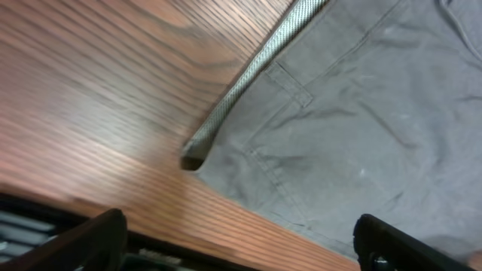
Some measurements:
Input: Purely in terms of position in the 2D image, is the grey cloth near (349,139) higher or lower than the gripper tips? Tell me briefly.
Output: The grey cloth near (349,139) is higher in the 2D image.
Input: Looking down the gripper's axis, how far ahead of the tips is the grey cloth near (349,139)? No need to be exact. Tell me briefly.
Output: About 15 centimeters, forward only.
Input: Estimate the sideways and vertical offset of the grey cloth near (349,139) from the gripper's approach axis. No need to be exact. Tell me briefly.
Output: Go 11 centimeters right and 4 centimeters down.
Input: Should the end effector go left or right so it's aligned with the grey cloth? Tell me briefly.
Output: Right for the grey cloth.
